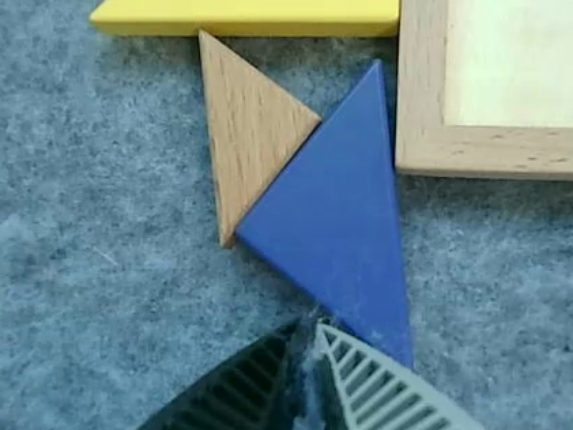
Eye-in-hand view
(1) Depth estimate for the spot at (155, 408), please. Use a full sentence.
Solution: The scene depth at the spot at (155, 408) is 5.4 inches.
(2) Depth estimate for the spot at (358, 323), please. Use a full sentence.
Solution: The scene depth at the spot at (358, 323) is 4.8 inches.
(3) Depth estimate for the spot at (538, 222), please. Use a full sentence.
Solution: The scene depth at the spot at (538, 222) is 5.0 inches.
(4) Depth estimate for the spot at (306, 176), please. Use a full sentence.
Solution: The scene depth at the spot at (306, 176) is 5.1 inches.
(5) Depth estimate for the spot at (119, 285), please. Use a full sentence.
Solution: The scene depth at the spot at (119, 285) is 5.6 inches.
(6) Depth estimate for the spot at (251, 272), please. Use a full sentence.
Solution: The scene depth at the spot at (251, 272) is 5.4 inches.
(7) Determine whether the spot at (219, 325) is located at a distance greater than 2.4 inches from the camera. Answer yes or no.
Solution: Yes.
